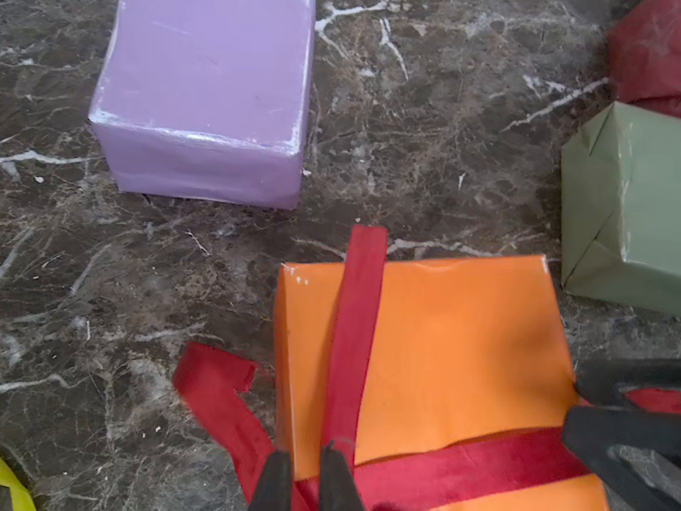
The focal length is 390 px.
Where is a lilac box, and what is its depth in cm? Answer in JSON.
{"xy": [205, 79], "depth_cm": 25.1}
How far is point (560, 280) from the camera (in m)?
0.323
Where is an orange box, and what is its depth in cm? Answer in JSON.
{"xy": [469, 373], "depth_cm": 17.9}
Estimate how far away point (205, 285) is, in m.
0.289
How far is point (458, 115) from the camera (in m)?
0.362
